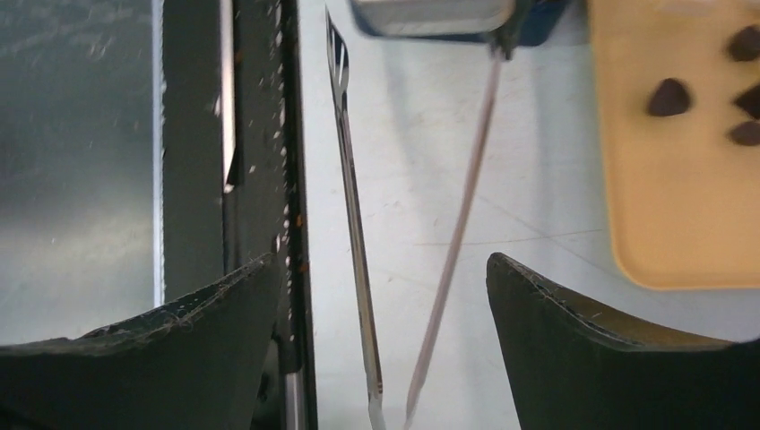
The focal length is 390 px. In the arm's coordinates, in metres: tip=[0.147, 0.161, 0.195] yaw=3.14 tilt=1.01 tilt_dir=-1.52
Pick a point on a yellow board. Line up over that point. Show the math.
Yellow board: at (682, 175)
Where the gripper would land: (402, 261)
Gap right in the picture ≈ 0.237 m
Gap up in the picture ≈ 0.070 m
Picture right, in the arm's axes = (cos(yaw), sin(yaw)) = (cos(3.14), sin(3.14)) = (-1.000, 0.002)
Picture up, in the arm's axes = (-sin(yaw), cos(yaw)) = (-0.002, -1.000)
Move = gap right × picture right + gap up × picture up = 0.237 × (-1.000, 0.002) + 0.070 × (-0.002, -1.000) = (-0.237, -0.070) m
Goal = tip + move = (0.147, 0.161) + (-0.237, -0.070) = (-0.090, 0.091) m
Length of the move = √((-0.237)² + (-0.070)²) = 0.247 m
Lined up before moving (within 0.02 m)? 0.247 ≥ 0.02, so no
